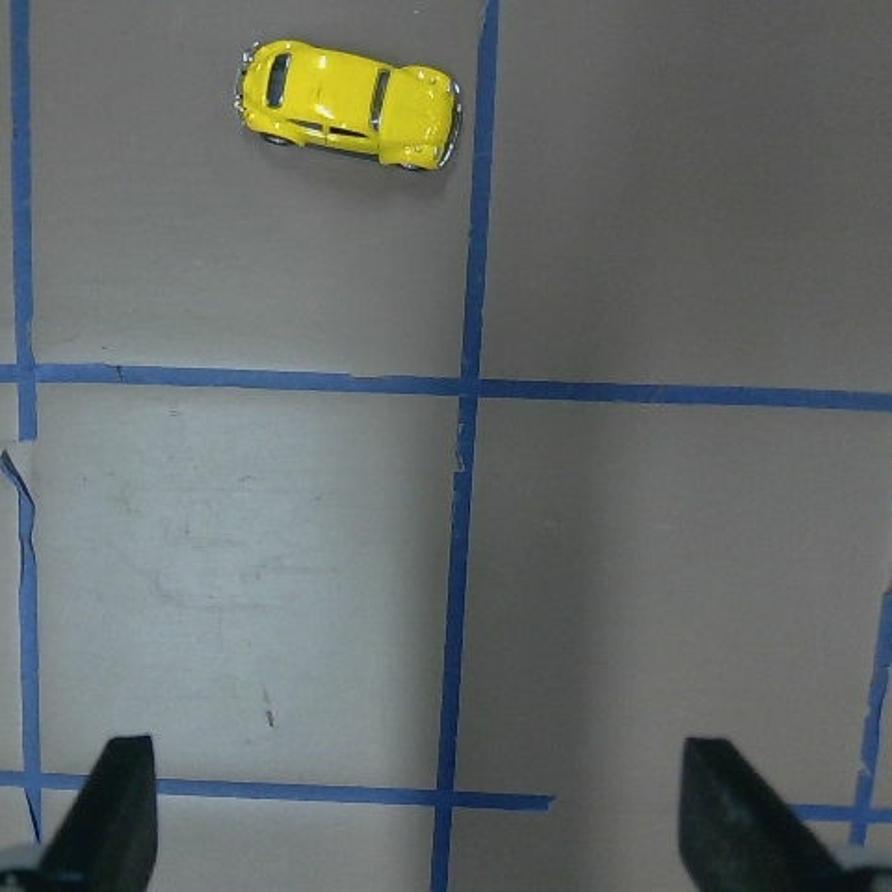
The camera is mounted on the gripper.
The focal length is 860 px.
### In the end effector's frame, where vertically is the car at (300, 93) compared with the gripper's line of pointing?
Relative to where the jaws point in the wrist view, the car at (300, 93) is 0.201m up.

### How far does the car at (300, 93) lie from the point of view of this shot?
From the lens, the car at (300, 93) is about 0.422m away.

### I need to line up with the car at (300, 93). How far sideways?
The lateral shift required before the jaws line up with the car at (300, 93) is 0.037m to the left.

